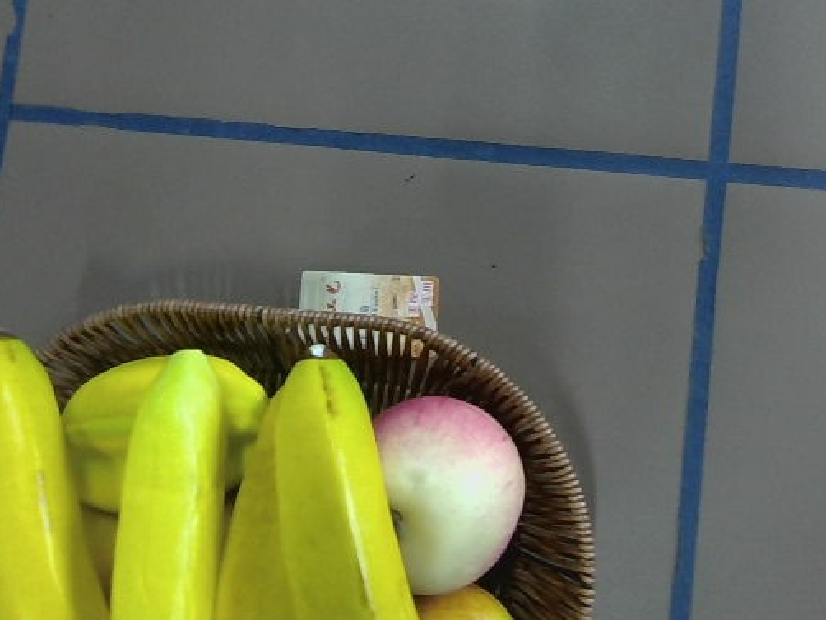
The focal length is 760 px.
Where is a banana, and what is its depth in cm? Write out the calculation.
Position in the image: (170, 520)
Endpoints: (122, 488), (223, 500)
Apparent size = √((223 - 122)² + (500 - 488)²) = 102 px
True size ≈ 3.8 cm
Distance from the camera = focal length · true size / apparent size = 760 · 3.8 / 102 = 28.3 cm
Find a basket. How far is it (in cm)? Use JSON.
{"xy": [400, 360], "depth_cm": 37.7}
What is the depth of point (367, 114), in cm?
41.5
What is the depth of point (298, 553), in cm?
28.4
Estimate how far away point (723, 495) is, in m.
0.380
